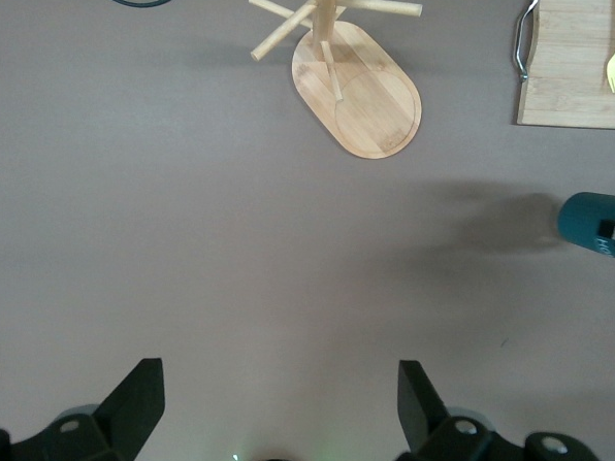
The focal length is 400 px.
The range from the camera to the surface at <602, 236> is 20.3 inches.
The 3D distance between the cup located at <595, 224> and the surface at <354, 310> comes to 14.3 inches.
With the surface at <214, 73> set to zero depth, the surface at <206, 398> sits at 4.1 inches.
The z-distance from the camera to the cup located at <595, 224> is 20.8 inches.
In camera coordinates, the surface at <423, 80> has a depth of 23.5 inches.
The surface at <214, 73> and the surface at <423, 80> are 12.4 inches apart.
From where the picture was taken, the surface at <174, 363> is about 27.1 inches away.
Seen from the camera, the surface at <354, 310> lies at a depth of 26.3 inches.
